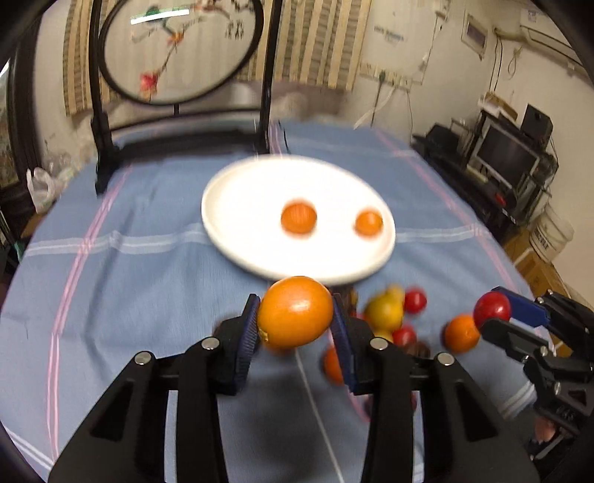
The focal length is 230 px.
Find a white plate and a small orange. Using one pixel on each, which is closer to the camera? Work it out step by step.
White plate: pixel (246, 197), depth ≈ 32.3 cm
Small orange: pixel (296, 311), depth ≈ 9.6 cm
Comparison: 9.6 < 32.3
Answer: small orange
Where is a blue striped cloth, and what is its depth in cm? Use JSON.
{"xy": [120, 274], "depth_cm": 21.0}
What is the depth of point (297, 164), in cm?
37.4
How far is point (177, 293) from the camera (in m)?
0.210
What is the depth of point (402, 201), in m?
0.396
